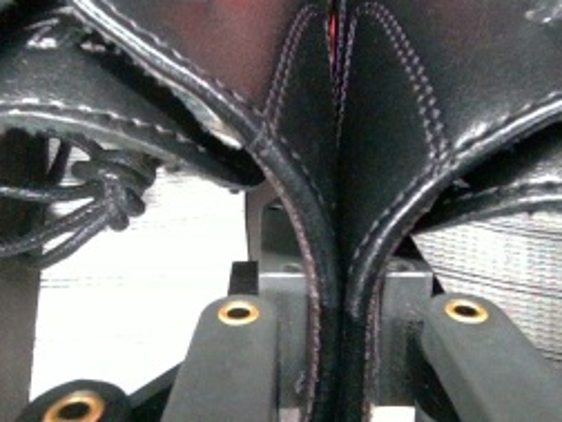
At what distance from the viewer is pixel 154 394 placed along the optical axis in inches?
2.61

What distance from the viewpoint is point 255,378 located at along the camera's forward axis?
0.060 meters

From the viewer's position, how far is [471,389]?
59 mm

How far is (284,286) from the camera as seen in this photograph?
8.0cm

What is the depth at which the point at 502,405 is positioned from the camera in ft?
0.182

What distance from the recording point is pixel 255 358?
0.064 meters

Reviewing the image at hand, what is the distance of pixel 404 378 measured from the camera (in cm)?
8.0

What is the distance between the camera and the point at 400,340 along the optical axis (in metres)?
0.080

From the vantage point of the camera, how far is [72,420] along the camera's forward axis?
0.058 meters
